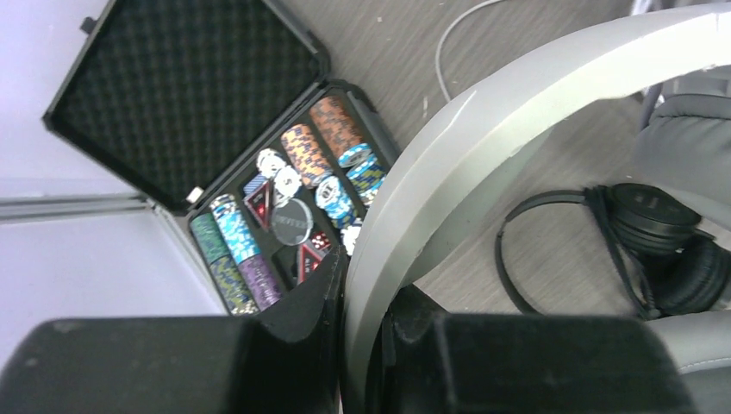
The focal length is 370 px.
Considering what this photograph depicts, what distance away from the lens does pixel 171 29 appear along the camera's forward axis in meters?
0.416

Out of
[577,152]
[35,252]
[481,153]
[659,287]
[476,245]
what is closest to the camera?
[481,153]

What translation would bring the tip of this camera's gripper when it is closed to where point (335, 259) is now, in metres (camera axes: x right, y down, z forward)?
(-0.007, -0.001, -0.027)

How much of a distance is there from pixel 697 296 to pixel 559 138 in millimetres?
174

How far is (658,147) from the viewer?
0.114 metres

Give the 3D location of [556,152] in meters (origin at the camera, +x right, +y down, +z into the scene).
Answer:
(0.192, -0.057, 0.372)

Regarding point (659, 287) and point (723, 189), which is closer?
point (723, 189)

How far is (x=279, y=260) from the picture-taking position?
49.1cm

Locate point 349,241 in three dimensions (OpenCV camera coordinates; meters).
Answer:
(-0.018, 0.036, 0.429)

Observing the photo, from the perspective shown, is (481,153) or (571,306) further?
(571,306)

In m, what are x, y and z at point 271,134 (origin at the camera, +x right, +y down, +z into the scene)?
(-0.119, -0.094, 0.469)

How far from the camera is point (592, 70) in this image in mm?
70

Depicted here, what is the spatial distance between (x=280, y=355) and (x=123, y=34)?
1.656ft

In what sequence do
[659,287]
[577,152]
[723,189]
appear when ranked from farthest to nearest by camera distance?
[577,152] → [659,287] → [723,189]

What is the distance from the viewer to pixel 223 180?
1.691 feet

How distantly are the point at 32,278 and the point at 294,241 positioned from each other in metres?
0.389

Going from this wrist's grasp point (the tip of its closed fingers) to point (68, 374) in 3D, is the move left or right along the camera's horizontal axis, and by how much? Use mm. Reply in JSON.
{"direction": "left", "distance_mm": 22}

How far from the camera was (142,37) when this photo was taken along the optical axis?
0.421m

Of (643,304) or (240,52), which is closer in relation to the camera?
(643,304)

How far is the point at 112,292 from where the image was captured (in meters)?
0.578

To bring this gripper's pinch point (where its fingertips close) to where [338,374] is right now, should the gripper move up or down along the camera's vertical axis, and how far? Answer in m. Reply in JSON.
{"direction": "down", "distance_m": 0.022}

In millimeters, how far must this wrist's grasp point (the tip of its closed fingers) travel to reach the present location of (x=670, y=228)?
280

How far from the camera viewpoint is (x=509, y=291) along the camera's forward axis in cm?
39.3

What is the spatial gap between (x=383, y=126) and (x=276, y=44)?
15.3 cm

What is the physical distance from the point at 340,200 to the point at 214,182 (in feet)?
0.675

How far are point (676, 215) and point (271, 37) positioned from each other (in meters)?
0.425

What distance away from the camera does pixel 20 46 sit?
1.430ft
